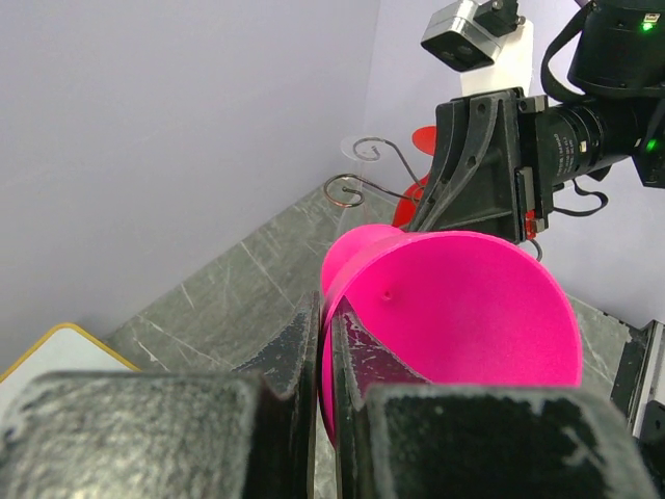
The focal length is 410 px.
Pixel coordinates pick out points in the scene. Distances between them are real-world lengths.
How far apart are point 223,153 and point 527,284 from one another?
2.030 ft

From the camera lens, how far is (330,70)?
2.551 feet

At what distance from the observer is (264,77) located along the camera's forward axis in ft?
2.170

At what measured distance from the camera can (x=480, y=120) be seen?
0.257m

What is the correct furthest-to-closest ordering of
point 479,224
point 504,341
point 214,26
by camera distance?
point 214,26 > point 479,224 > point 504,341

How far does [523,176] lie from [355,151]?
0.860 feet

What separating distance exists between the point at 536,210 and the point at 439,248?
15.4 cm

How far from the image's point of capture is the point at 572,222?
0.769 meters

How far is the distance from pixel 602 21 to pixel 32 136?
0.527 metres

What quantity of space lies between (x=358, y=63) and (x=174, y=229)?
1.628 feet

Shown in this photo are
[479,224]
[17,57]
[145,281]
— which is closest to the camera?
[479,224]

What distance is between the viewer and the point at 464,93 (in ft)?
0.975

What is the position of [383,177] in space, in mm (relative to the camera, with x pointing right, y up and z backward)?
(129, 184, -999)

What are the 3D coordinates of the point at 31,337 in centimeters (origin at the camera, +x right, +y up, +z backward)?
(-41.3, -11.7, -55.4)

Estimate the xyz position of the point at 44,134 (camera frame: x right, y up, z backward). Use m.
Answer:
(-0.316, 0.129, -0.443)

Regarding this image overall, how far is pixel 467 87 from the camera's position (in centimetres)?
29.4

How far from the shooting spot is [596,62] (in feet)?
0.874

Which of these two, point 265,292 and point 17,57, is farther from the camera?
point 265,292

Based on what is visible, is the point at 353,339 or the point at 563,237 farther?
the point at 563,237

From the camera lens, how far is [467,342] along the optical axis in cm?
16.9

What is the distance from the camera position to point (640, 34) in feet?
0.802

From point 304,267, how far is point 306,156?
244 mm

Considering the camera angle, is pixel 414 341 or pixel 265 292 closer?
pixel 414 341
